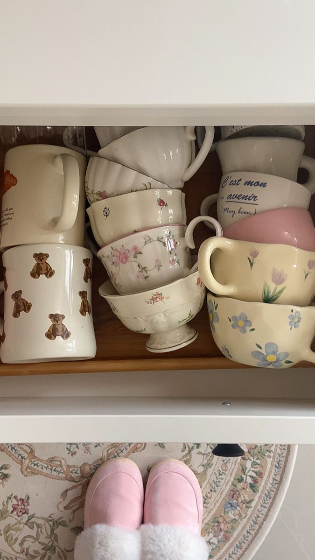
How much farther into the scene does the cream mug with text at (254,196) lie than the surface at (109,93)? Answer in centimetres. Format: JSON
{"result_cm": 16.0}
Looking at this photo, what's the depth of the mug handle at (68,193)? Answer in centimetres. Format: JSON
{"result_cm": 65.2}
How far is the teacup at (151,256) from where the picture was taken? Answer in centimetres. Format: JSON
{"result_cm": 66.4}
